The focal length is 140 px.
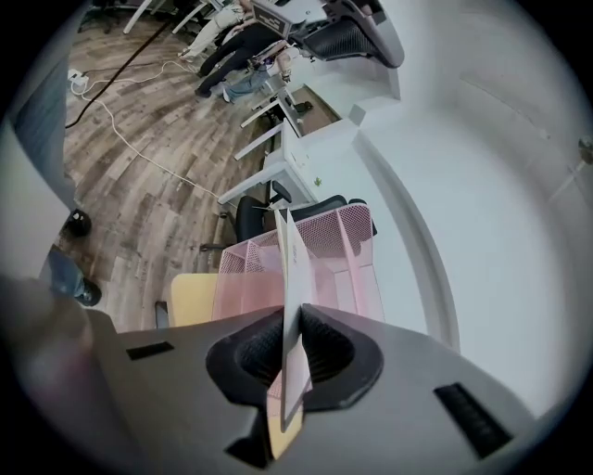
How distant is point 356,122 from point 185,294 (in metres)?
2.229

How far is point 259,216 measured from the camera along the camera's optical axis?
94.0 cm

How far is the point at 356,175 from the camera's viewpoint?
1.353 meters

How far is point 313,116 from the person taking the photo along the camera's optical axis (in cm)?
235.2

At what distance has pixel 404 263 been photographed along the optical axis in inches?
34.22

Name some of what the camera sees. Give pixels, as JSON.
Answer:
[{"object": "organizer", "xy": [348, 244]}, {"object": "notebook", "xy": [289, 270]}]

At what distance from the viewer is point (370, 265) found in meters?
0.399

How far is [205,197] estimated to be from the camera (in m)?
1.026

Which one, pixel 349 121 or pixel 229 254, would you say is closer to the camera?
pixel 229 254

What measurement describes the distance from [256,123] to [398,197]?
2734 millimetres

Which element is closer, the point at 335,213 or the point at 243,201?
the point at 335,213

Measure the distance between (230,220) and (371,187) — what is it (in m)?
1.343

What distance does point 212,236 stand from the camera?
40.12 inches

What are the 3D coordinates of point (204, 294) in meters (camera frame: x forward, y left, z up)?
(0.213, 0.167, -0.105)

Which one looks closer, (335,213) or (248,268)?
(335,213)

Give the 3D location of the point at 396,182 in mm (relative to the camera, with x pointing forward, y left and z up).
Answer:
(1049, -878, 481)

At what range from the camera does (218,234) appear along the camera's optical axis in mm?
1072

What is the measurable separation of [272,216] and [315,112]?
2.954 m
